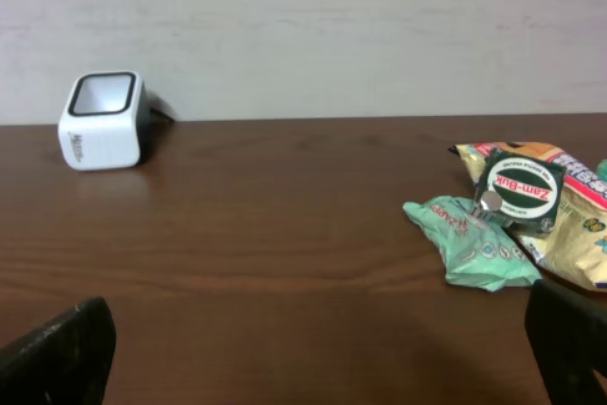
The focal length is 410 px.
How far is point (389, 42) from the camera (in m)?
0.564
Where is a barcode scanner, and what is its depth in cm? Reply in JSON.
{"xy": [102, 121], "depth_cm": 46.9}
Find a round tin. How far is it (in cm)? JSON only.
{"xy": [519, 190], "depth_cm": 34.2}
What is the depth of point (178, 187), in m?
0.459
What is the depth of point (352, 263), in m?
0.350
